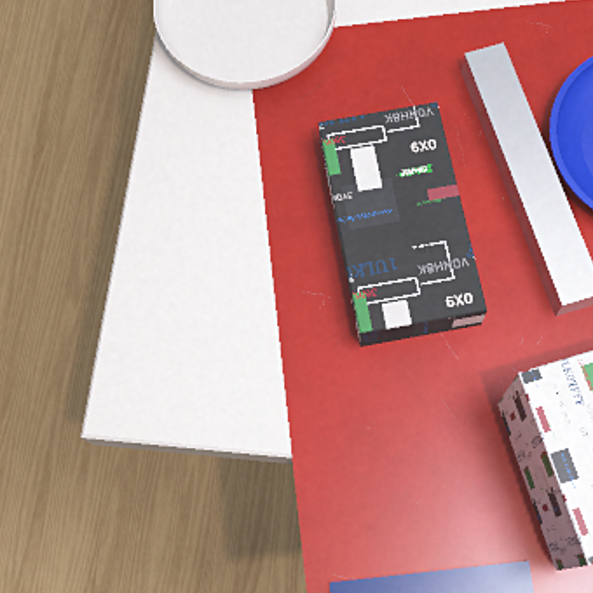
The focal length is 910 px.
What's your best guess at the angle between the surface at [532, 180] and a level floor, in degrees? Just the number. 0
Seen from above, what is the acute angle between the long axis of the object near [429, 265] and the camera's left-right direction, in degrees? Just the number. 81
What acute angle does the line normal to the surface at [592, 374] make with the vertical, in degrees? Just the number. 0
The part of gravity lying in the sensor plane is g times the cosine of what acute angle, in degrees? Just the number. 71
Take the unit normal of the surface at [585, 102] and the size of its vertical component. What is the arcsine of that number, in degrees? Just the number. 65
